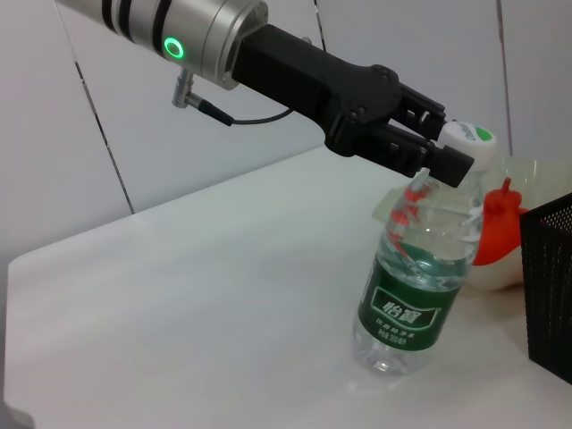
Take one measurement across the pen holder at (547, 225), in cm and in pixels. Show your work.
Real size ≈ 11.1 cm
Edges: (546, 204), (546, 368)
Apparent size = 368 − 204 = 164 px
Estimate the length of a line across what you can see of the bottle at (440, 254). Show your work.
Real size ≈ 5.4 cm
Edges: (385, 230), (470, 267)
Apparent size = √((470 − 385)² + (267 − 230)²) = 93 px
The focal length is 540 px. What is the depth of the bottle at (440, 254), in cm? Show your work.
Depth = focal length × real size / apparent size = 540 × 5.4 / 93 = 31.4 cm
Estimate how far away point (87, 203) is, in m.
0.866
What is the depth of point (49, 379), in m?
0.498
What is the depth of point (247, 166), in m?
0.964
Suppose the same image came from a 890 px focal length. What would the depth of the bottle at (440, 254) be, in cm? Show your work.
Depth = focal length × real size / apparent size = 890 × 5.4 / 93 = 51.7 cm
